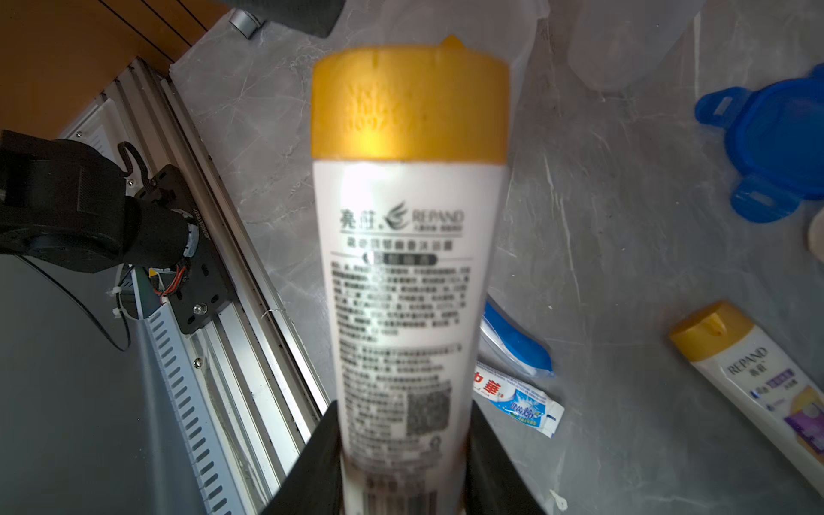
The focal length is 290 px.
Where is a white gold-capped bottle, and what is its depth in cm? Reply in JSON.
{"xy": [407, 250], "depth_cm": 5.4}
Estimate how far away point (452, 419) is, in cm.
6.6
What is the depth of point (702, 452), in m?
0.19
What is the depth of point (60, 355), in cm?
35.6
